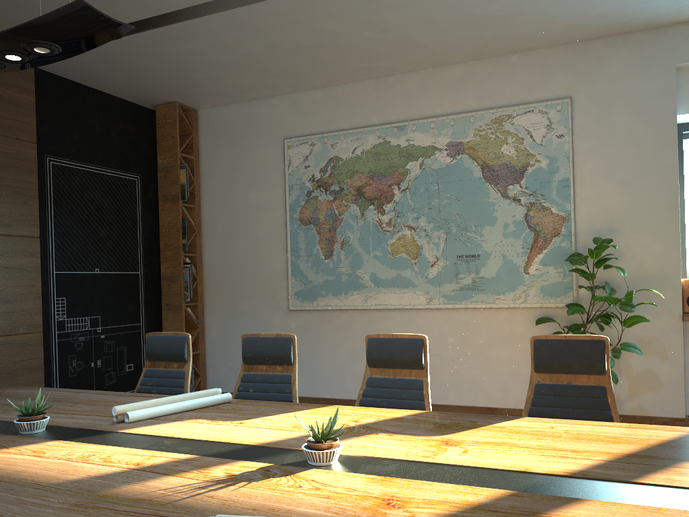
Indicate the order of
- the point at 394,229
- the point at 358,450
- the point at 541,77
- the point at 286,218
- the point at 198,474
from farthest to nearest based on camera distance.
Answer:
1. the point at 286,218
2. the point at 394,229
3. the point at 541,77
4. the point at 358,450
5. the point at 198,474

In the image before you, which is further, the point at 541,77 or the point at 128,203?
the point at 128,203

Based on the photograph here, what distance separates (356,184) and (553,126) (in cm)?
215

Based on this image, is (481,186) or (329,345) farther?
(329,345)

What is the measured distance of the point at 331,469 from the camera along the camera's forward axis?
6.73 ft

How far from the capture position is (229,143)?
7481 millimetres

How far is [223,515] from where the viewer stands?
155 cm

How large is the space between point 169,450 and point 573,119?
5086mm

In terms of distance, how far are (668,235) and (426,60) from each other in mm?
2917

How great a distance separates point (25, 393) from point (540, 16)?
16.5 ft

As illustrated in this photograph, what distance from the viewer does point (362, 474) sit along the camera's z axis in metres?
1.98

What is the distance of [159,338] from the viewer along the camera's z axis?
4.26m

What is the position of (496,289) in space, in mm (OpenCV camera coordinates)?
(1571, 32, 6146)

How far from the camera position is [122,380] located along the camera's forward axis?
22.9 ft

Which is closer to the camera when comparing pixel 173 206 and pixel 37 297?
pixel 37 297

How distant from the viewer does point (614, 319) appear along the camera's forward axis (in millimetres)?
5287

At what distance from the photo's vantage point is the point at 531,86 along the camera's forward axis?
5989mm

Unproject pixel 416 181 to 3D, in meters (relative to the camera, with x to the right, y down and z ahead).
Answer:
(0.79, -1.14, 6.48)

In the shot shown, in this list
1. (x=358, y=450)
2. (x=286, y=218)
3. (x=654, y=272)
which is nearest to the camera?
(x=358, y=450)

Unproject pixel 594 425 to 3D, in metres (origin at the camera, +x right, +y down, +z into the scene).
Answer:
(1.06, 0.59, 2.54)

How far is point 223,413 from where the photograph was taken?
2993 mm

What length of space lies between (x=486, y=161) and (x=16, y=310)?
15.9 feet

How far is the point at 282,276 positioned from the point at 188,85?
242cm
